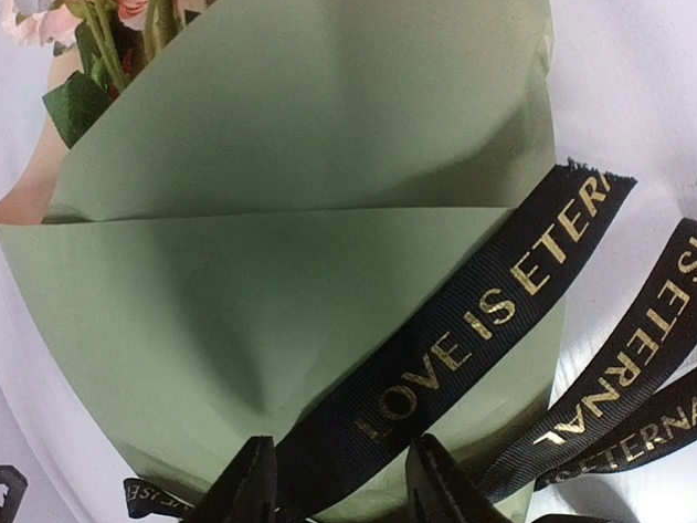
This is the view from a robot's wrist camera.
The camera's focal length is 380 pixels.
What's the depth to the ribbon seen at (481, 316), in centimeters?
Roughly 8 centimetres.

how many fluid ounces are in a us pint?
there are 16 us fluid ounces in a us pint.

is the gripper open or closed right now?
it's open

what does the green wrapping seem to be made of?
paper, by the look of it

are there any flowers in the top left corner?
yes, some pinkish flowers are partly visible there.

Work out which of pixel (146, 336) and pixel (361, 182) is closer to the camera.
Pixel (361, 182).

